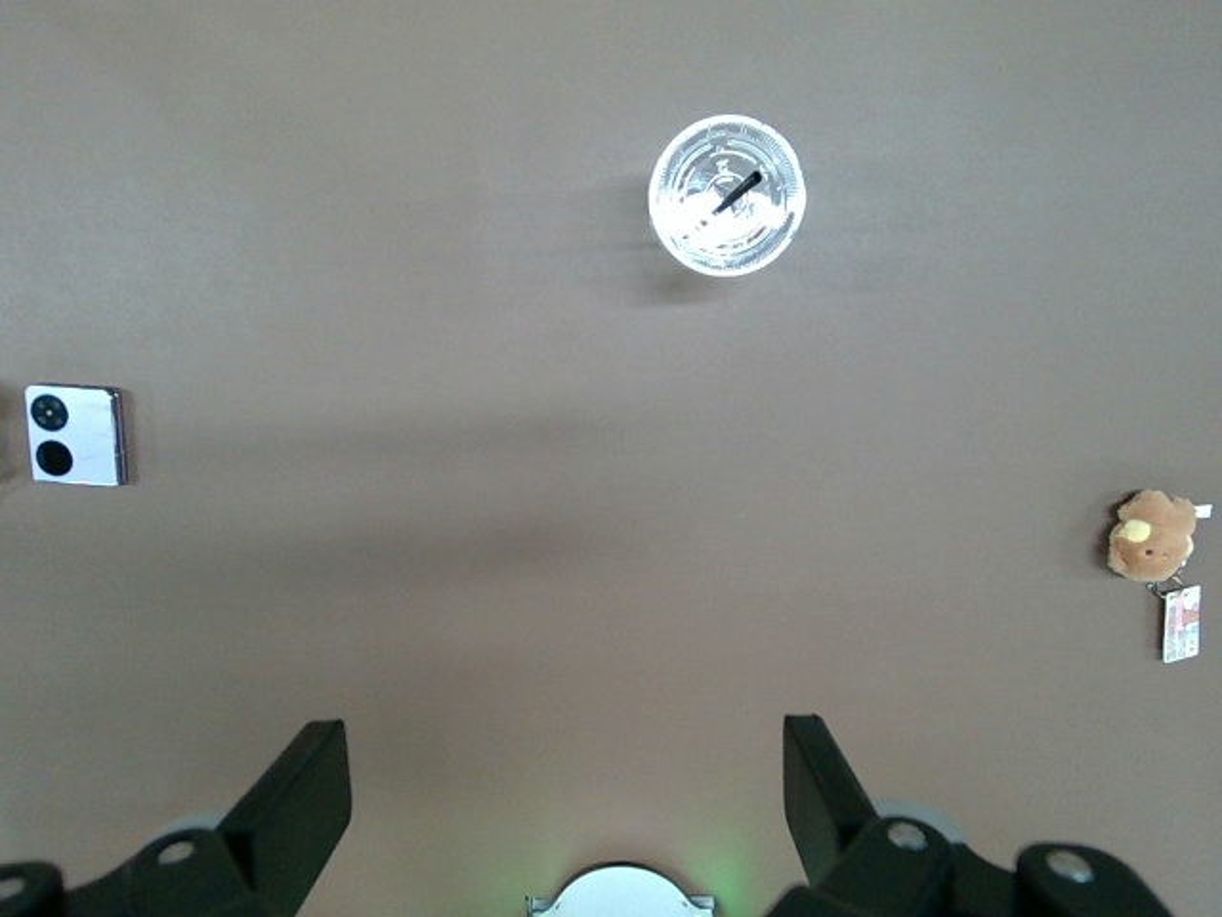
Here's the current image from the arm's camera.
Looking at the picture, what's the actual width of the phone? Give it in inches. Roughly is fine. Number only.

3

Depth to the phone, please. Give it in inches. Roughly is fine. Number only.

25

